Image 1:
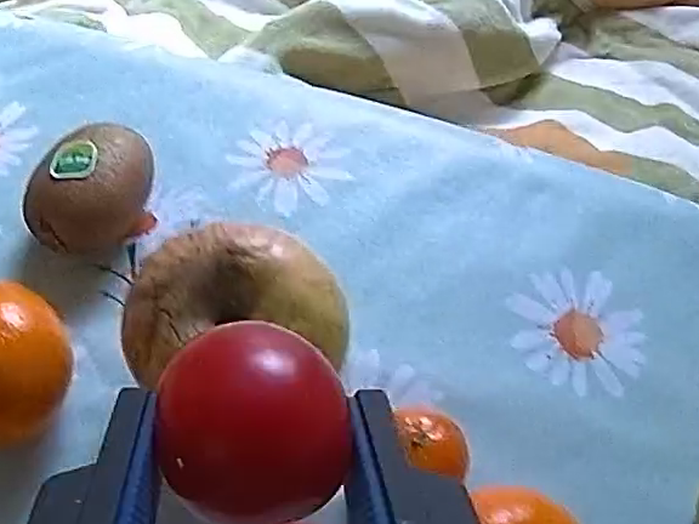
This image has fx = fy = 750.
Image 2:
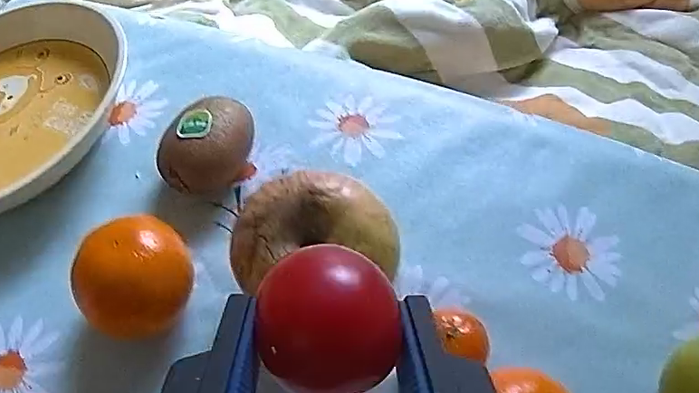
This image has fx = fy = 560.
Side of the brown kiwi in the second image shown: left.
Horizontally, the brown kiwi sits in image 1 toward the left.
